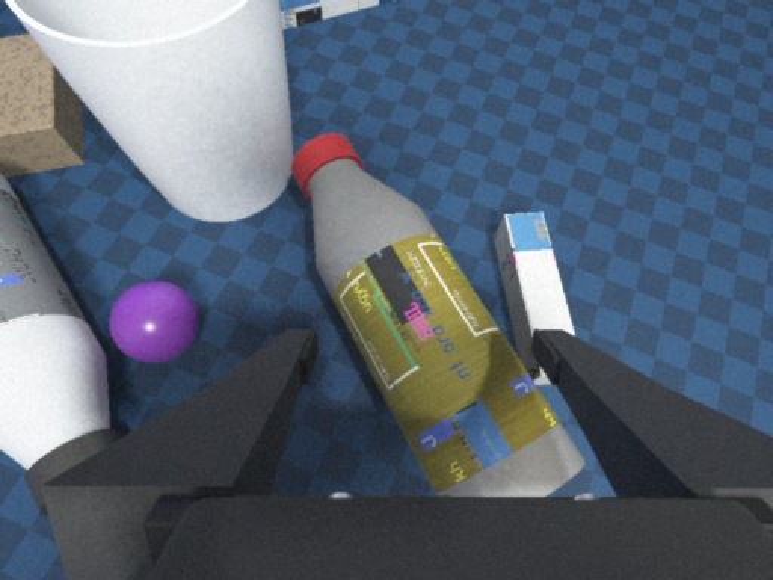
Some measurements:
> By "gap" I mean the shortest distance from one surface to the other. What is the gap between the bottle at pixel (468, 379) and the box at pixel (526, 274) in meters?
0.009
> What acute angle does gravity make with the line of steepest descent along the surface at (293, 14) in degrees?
0
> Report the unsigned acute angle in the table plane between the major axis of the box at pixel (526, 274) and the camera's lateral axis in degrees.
84
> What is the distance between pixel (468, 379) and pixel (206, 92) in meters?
0.129
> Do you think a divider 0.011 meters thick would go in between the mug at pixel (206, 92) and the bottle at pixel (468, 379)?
No.
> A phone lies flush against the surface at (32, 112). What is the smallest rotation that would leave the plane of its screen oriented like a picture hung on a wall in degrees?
90
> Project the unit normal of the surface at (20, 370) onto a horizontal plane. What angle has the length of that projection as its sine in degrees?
24
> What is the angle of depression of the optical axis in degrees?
67
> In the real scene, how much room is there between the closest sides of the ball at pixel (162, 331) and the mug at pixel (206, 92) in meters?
0.041
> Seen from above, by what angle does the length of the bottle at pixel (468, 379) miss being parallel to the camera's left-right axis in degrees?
62
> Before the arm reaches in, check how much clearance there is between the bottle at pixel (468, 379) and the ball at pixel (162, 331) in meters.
0.052
